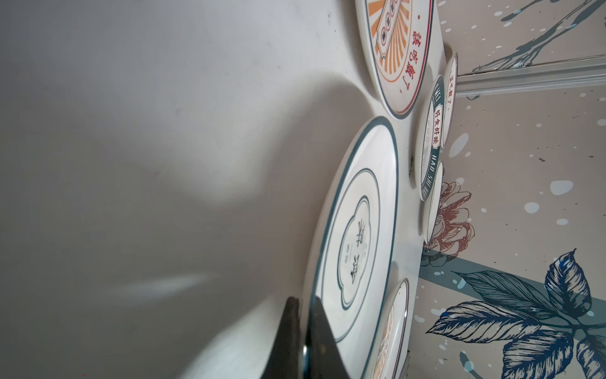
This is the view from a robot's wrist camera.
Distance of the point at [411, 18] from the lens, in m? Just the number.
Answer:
0.209
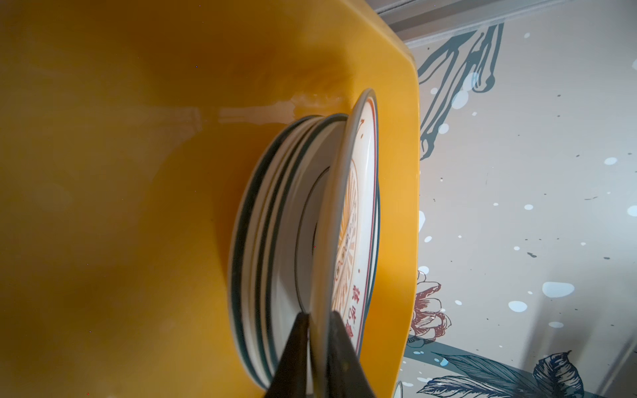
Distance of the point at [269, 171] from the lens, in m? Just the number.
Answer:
0.105
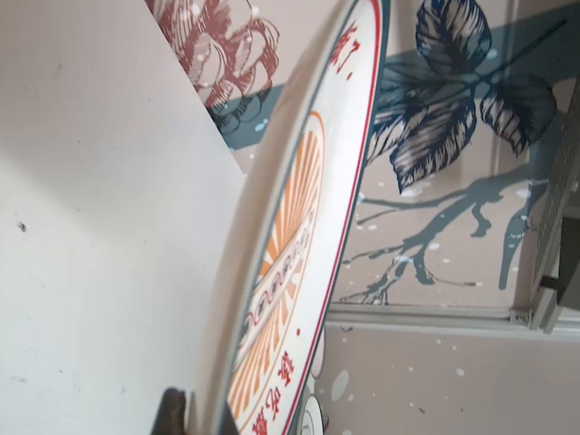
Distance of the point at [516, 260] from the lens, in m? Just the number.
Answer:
0.793
